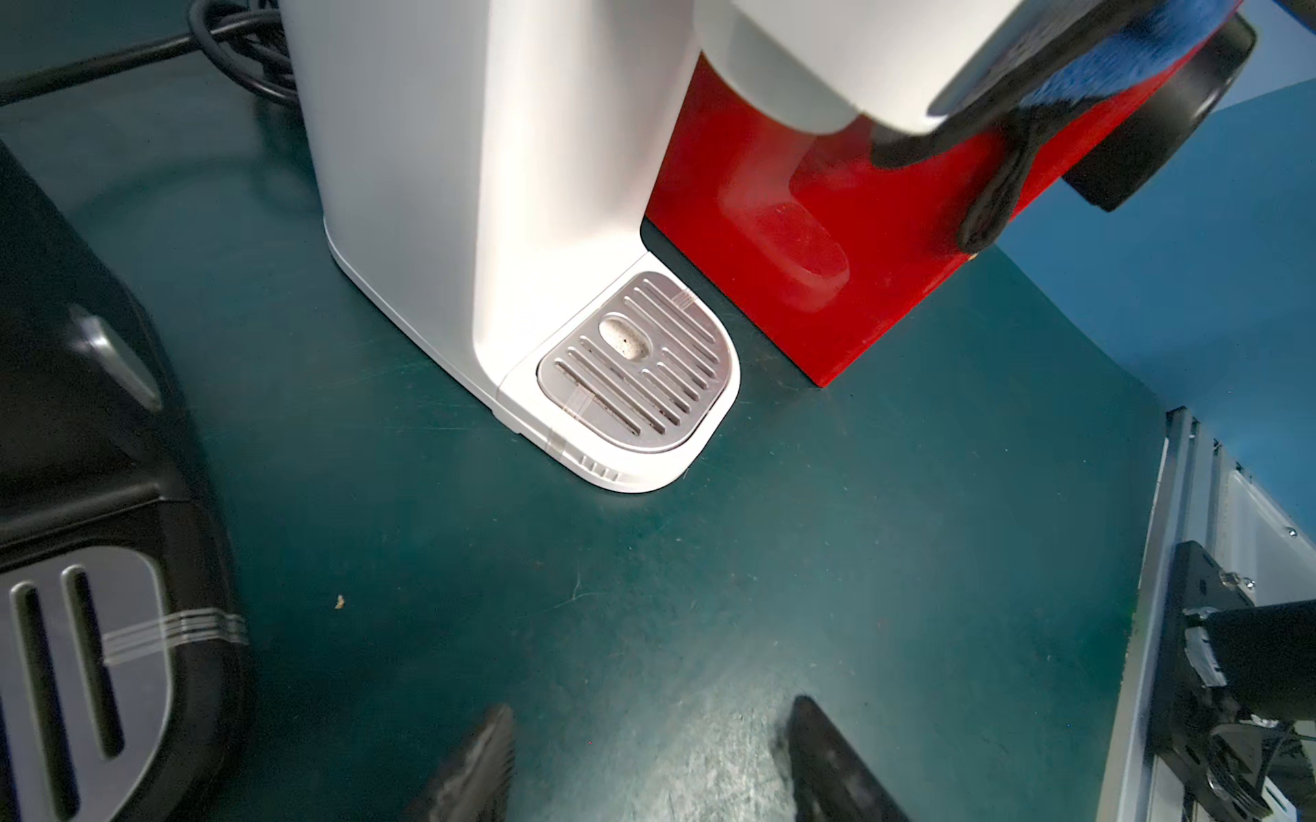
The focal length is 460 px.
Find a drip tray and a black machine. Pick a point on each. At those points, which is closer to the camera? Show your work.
Drip tray: pixel (637, 372), depth ≈ 20.5 cm
Black machine: pixel (125, 663), depth ≈ 11.6 cm
Depths: 11.6 < 20.5
Closer: black machine
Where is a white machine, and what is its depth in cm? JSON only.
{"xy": [491, 115], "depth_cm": 11.4}
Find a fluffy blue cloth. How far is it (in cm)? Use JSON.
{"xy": [1126, 72], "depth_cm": 13.0}
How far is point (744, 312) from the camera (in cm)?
27.0
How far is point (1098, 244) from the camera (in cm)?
40.3
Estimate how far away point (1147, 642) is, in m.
0.28
